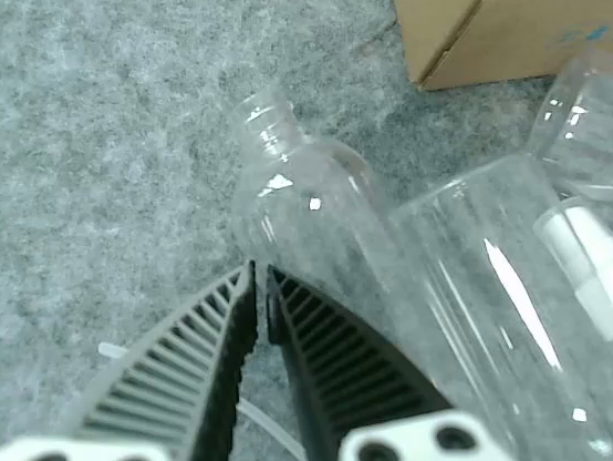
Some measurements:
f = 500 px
Query: Tell me how far into the scene the point at (134,170) sits, measured from the camera. Answer in cm. Digits only.
Result: 16.5
Query: Which is the closer of the two, the point at (92,433) or the point at (557,418)?
Result: point at (92,433)
Query: what is distance of the point at (490,301) to the camera
Answer in cm. Digits only.
Result: 16.1
